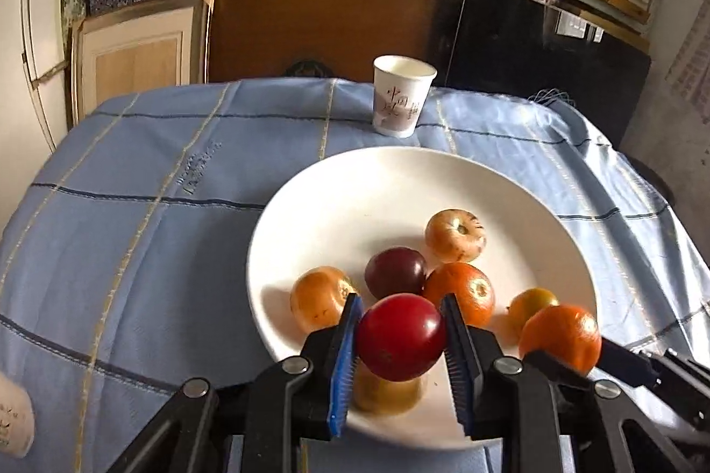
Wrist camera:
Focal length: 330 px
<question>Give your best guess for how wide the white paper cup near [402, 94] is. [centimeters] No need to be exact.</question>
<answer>6</answer>
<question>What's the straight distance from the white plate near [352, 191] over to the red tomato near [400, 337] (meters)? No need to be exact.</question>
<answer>0.19</answer>
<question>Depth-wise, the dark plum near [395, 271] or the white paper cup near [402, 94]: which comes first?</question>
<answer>dark plum</answer>
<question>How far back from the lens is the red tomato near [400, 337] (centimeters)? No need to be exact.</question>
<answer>10</answer>
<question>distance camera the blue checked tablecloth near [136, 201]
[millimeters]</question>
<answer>240</answer>
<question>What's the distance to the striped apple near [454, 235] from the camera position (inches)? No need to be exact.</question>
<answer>9</answer>
